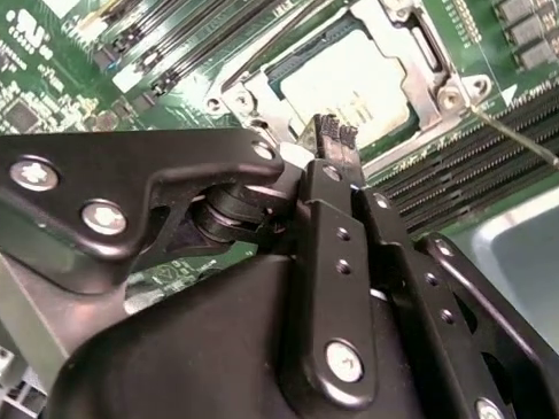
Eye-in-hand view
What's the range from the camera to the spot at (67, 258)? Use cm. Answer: 7
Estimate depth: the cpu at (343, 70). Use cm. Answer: 18
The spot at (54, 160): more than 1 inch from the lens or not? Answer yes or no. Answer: Yes
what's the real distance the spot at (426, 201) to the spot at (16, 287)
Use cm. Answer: 18
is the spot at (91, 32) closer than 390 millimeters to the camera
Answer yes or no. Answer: Yes
